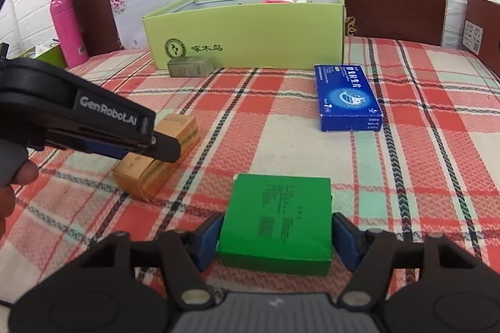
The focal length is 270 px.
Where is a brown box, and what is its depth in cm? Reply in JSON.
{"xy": [140, 176], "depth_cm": 17.2}
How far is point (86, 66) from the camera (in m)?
0.472
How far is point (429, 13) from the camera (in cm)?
38.6
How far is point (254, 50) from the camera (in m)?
0.329
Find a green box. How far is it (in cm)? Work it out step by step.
Location: (278, 221)
Edges: (224, 222), (331, 227)
Size in pixels = √((331 - 224)² + (227 - 222)²) = 107 px
True size ≈ 5.1 cm
Depth = focal length × true size / size in pixels = 270 × 5.1 / 107 = 12.9 cm
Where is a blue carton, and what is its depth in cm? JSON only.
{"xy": [347, 103], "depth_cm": 23.8}
